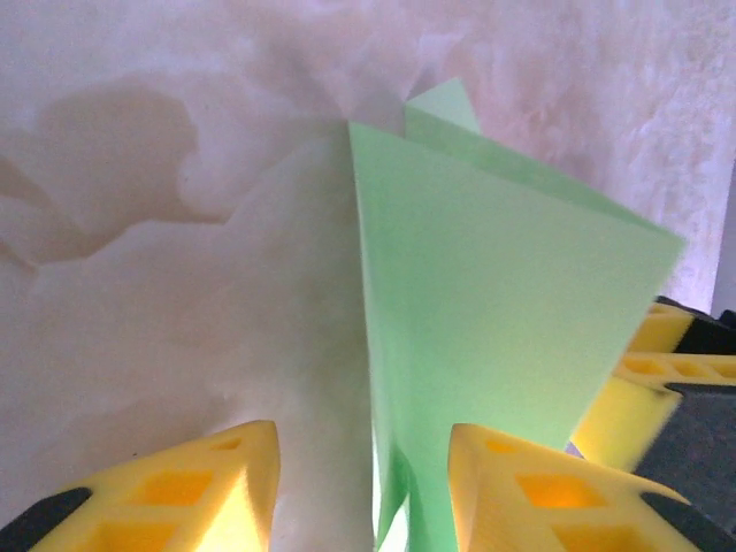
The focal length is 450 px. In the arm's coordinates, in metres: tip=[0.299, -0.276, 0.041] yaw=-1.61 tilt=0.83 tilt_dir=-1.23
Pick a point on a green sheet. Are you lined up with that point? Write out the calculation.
Green sheet: pixel (497, 347)
Going straight down, the gripper lands at: (286, 403)
Error right in the picture ≈ 0.058 m
Error up in the picture ≈ 0.007 m
Picture right, in the arm's axes = (cos(yaw), sin(yaw)) = (cos(-1.61), sin(-1.61)) = (-0.039, -0.999)
Picture up, in the arm's axes = (-sin(yaw), cos(yaw)) = (0.999, -0.039)
Move = error right * picture right + error up * picture up = 0.058 * (-0.039, -0.999) + 0.007 * (0.999, -0.039) = (0.005, -0.058) m
Target = tip + move = (0.299, -0.276) + (0.005, -0.058) = (0.304, -0.334) m
Length of the move = sqrt(0.005^2 + (-0.058)^2) = 0.058 m
Lined up (within 0.02 m)? 0.058 >= 0.02, so no
